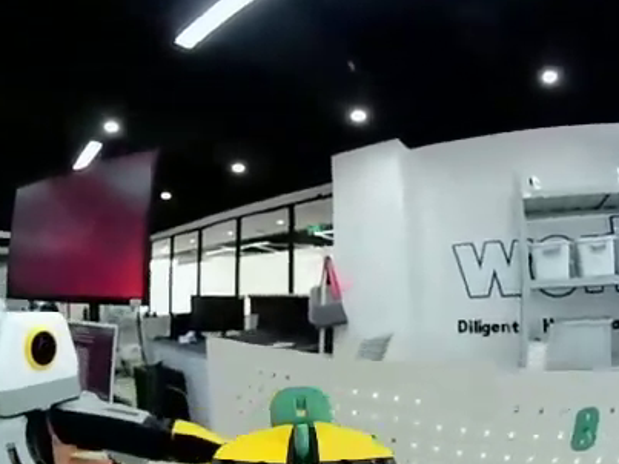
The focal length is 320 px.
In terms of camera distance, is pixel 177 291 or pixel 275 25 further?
pixel 177 291

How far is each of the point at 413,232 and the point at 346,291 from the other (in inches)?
30.88

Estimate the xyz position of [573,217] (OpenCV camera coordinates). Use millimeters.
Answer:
(2067, -198, 1933)

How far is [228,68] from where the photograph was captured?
2.50 meters

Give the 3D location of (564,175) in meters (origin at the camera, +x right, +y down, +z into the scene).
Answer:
(2.063, -0.537, 2.025)

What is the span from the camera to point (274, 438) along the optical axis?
8.4cm

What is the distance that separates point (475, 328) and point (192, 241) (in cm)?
491.7

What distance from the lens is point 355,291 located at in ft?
9.00

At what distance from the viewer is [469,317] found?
235.6 cm

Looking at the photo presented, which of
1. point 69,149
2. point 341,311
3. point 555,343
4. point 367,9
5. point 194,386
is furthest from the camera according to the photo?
point 69,149

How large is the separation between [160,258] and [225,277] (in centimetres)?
227.0

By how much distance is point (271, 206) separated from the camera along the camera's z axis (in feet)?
15.14

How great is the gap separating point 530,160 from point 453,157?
70.6cm

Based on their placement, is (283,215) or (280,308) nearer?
(280,308)

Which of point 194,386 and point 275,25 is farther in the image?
point 194,386

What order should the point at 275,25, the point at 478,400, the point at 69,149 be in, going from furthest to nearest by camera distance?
the point at 69,149, the point at 275,25, the point at 478,400

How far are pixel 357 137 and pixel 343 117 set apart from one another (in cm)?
29.7

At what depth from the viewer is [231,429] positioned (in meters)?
0.45

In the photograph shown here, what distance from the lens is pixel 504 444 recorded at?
8.57 inches

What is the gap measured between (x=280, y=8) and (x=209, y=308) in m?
2.61

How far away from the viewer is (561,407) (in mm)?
194

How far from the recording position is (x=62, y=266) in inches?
25.26

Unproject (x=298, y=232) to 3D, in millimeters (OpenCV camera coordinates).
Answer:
(-139, 10, 4239)
